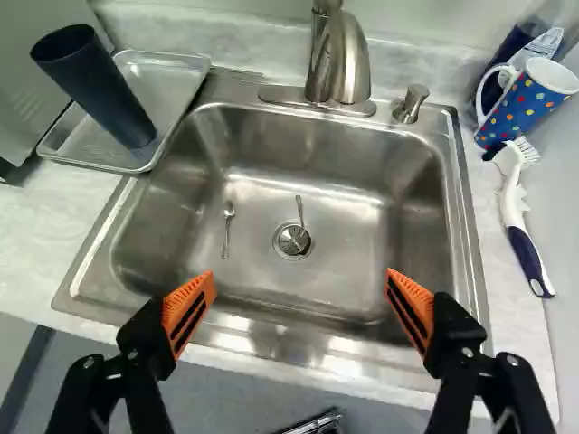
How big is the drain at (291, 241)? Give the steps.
Physical size: about 10.9 cm
Endpoints: (278, 228), (306, 256)
Apparent size = sqrt((306 - 278)^2 + (256 - 228)^2) = 40 px
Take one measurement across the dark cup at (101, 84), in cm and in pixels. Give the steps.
Physical size: about 7.8 cm
Endpoints: (79, 104), (118, 69)
Apparent size = sqrt((118 - 79)^2 + (104 - 69)^2) = 52 px
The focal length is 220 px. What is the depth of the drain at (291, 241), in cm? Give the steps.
Distance = focal length * physical size / apparent size = 220 * 10.9 / 40 = 60.0 cm
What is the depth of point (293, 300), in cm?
51.7
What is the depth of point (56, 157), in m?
0.385
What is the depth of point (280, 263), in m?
0.558
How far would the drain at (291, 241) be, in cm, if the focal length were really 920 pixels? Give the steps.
Distance = focal length * physical size / apparent size = 920 * 10.9 / 40 = 250.7 cm
